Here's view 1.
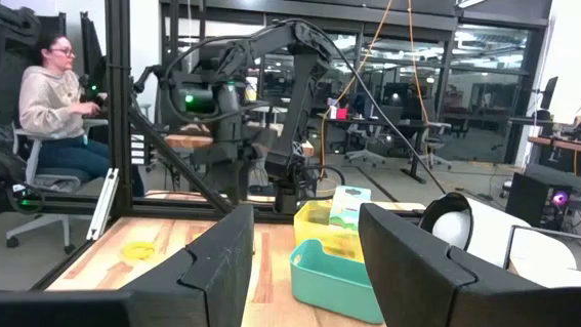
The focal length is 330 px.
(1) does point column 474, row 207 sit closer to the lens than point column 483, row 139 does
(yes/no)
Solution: yes
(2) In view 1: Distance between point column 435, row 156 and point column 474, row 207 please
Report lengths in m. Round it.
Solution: 4.2
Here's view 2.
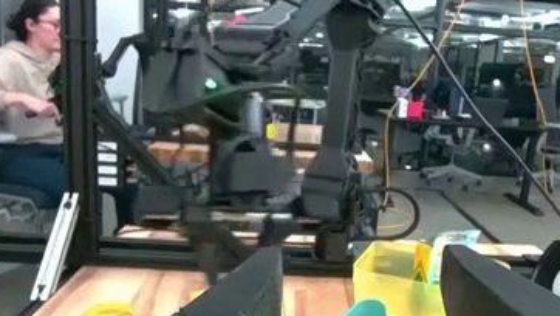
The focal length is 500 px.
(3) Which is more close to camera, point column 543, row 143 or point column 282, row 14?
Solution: point column 282, row 14
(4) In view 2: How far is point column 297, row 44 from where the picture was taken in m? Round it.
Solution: 0.5
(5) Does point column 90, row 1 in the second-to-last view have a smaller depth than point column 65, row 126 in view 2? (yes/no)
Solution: no
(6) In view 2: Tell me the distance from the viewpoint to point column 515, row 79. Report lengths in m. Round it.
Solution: 3.9
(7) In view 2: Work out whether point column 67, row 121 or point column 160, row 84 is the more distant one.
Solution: point column 67, row 121
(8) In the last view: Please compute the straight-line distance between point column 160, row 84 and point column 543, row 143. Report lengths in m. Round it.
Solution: 4.1
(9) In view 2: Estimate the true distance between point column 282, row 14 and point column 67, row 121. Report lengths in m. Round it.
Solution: 0.3
